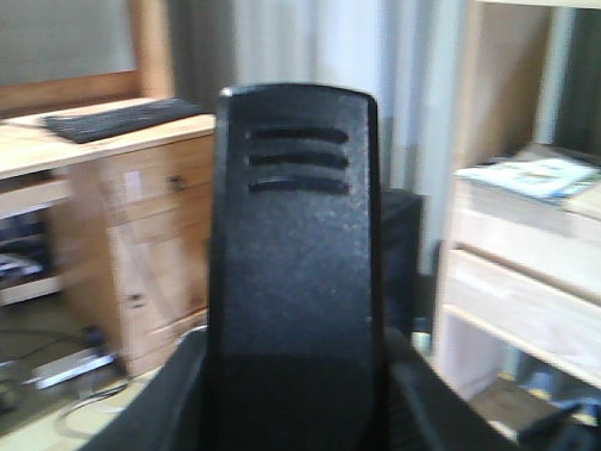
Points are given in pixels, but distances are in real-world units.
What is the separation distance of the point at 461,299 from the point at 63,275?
1.34 m

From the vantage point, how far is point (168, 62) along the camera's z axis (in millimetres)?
1821

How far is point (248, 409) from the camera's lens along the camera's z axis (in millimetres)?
102

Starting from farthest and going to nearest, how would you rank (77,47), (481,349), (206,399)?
(77,47) > (481,349) > (206,399)

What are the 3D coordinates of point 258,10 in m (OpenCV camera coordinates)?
(-0.143, -0.738, 2.015)

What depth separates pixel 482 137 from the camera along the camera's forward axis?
46.98 inches

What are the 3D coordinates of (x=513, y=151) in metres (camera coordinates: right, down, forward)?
(0.451, -0.157, 1.257)

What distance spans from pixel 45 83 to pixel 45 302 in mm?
771

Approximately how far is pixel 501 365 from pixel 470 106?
78.3cm

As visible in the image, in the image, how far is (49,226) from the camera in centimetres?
195.1

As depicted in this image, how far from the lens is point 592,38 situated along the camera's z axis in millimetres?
1204

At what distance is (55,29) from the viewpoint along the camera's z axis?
2.23 m

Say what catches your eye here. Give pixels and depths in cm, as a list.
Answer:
- stapler (295,295): 10.9 cm

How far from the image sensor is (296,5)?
1.87 m

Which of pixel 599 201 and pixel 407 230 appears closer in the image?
pixel 599 201

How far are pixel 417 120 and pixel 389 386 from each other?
160.9 centimetres

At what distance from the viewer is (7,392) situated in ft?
5.46

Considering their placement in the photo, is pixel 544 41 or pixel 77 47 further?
pixel 77 47
